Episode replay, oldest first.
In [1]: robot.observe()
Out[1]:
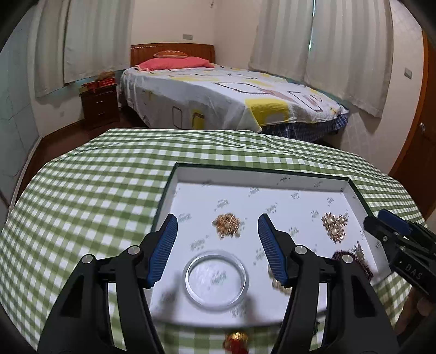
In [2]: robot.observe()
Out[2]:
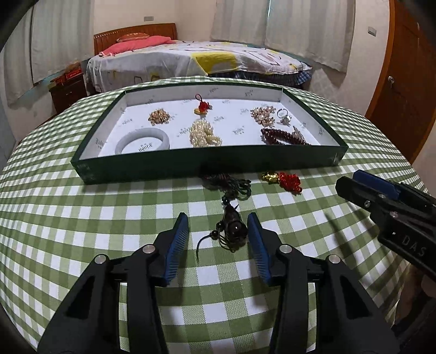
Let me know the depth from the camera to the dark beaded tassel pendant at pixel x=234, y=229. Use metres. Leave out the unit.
0.12

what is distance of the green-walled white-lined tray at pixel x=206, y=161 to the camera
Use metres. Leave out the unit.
0.15

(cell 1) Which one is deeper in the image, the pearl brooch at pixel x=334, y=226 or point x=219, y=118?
point x=219, y=118

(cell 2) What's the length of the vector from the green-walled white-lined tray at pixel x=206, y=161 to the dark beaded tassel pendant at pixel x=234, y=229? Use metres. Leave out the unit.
0.07

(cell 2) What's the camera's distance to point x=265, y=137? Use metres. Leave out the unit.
0.21

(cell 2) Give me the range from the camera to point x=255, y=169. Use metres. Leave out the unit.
0.17

